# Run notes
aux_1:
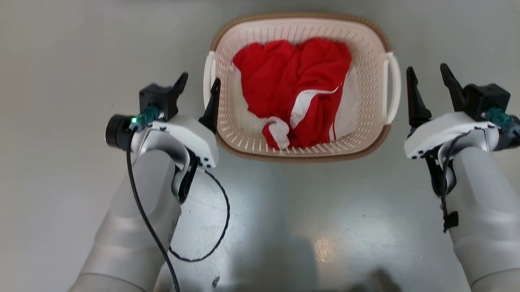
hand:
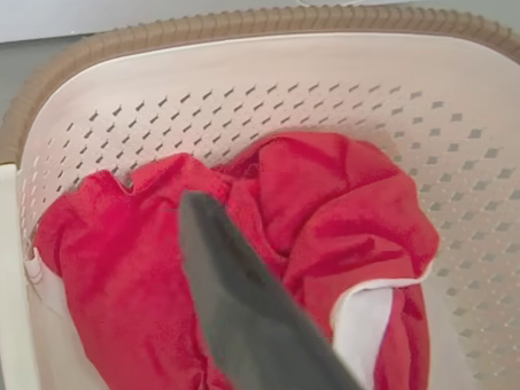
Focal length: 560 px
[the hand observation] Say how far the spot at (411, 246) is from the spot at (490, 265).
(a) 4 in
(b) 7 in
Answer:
a
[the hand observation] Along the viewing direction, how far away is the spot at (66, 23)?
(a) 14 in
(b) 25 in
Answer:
a
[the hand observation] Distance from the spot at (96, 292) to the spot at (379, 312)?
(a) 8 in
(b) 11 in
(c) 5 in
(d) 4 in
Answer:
c
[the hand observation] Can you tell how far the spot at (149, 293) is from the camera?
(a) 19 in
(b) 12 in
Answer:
b
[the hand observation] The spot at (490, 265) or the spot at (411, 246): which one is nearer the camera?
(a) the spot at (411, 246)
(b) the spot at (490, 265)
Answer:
a
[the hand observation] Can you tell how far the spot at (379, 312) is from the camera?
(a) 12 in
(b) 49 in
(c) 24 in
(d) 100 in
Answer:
a
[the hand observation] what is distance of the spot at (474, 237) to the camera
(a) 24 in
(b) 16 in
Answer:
b
